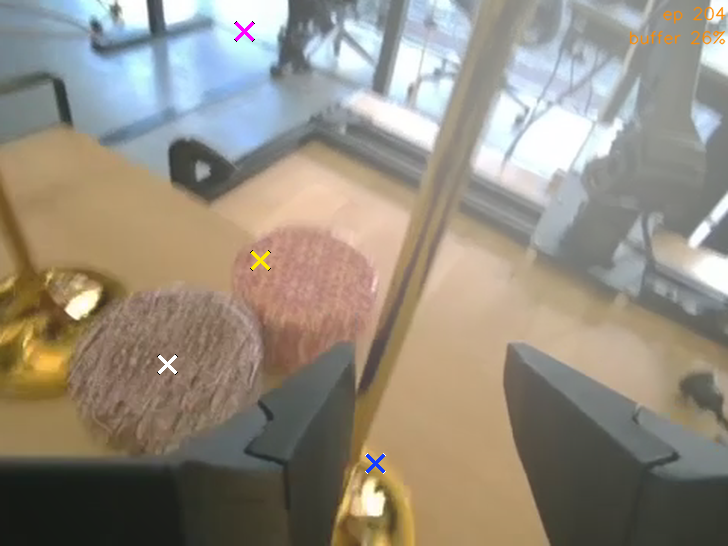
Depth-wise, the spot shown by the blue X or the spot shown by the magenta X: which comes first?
The spot shown by the blue X sits closer.

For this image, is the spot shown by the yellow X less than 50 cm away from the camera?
Yes.

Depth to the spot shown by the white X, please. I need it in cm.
16.9 cm.

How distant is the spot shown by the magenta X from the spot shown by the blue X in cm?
Approximately 319.9 cm.

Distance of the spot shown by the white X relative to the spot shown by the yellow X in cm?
My estimate is 6.0 cm.

